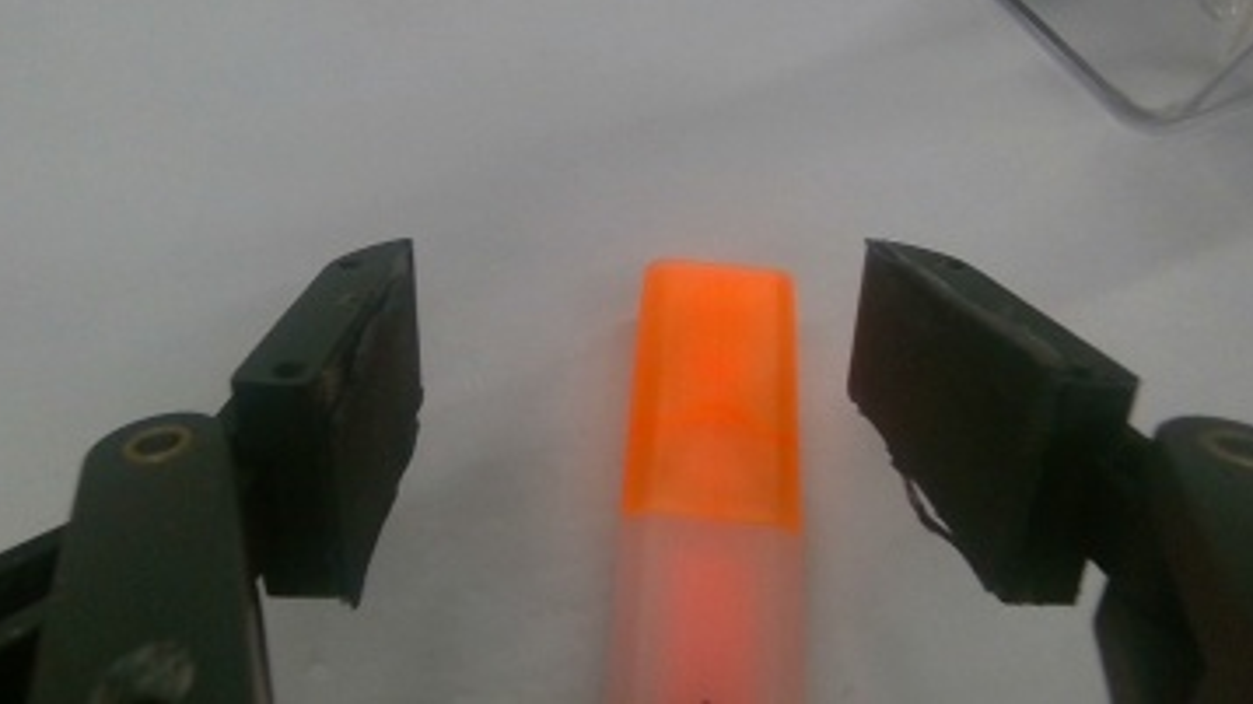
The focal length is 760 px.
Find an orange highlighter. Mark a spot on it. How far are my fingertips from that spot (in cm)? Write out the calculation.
Where the fingertips would meet: at (627, 297), depth ≈ 11.2 cm
Orange highlighter: at (705, 625), depth ≈ 9.5 cm
Forward = object depth - fingertip depth = 9.5 - 11.2 = -1.7 cm
Right of the fingertips ≈ 0.8 cm
Down from the fingertips ≈ 4.1 cm
Distance = sqrt(forward^2 + right^2 + down^2) = sqrt((-1.7)^2 + 0.8^2 + 4.1^2) = 4.5 cm
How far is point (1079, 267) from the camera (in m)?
0.14
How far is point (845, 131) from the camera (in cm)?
15.4
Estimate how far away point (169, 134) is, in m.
0.16
